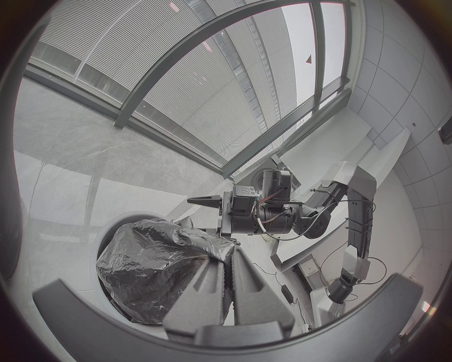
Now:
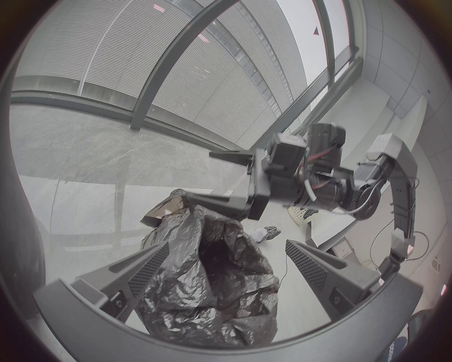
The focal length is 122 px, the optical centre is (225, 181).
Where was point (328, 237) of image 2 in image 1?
[293, 254]
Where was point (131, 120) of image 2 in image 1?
[116, 118]
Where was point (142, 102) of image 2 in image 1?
[129, 103]
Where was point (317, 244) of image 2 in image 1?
[281, 260]
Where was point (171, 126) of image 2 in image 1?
[154, 129]
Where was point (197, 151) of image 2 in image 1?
[174, 158]
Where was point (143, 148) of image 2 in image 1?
[122, 147]
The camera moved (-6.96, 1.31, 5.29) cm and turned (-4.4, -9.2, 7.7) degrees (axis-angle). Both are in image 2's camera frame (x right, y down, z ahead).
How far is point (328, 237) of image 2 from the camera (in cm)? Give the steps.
In image 1: (293, 254)
Lens distortion: too large to triangulate
Depth ≈ 101.6 cm
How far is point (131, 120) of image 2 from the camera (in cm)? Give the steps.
In image 1: (116, 118)
Lens distortion: too large to triangulate
Depth ≈ 59.3 cm
